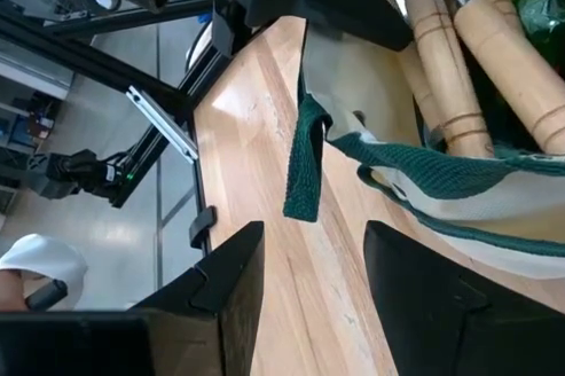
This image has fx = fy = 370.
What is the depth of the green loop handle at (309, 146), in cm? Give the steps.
Actual size ≈ 5.0 cm
Edge pixels: (299, 219), (316, 101)
Apparent size = √((316 − 299)² + (219 − 101)²) = 119 px
Distance from the camera = focal length × actual size ÷ apparent size = 370 × 5.0 ÷ 119 = 15.5 cm
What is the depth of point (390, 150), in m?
0.120
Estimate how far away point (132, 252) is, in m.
2.809
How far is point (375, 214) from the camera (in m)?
0.289
